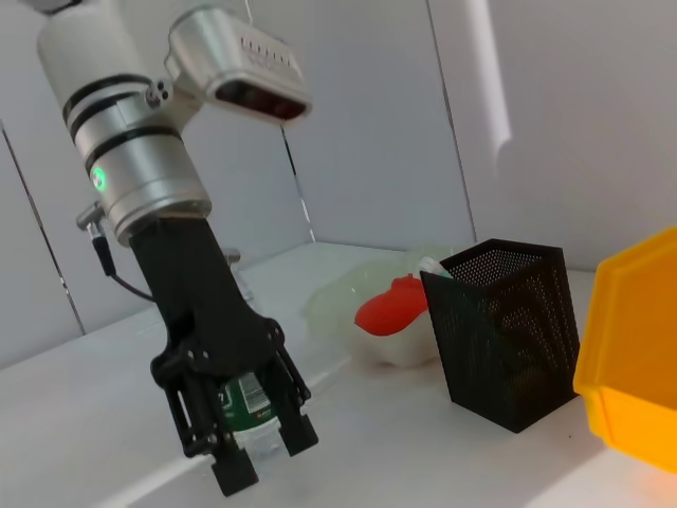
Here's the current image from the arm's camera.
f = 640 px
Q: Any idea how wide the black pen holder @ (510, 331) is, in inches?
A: 3.8 inches or so.
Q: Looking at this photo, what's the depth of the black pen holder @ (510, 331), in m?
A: Roughly 0.421 meters from the viewpoint.
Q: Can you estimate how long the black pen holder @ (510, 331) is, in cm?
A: It measures roughly 13.8 centimeters.
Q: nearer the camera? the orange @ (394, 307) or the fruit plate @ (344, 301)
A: The orange sits closer.
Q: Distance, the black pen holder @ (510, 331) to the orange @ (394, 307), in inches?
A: Best guess: 6.2 inches.
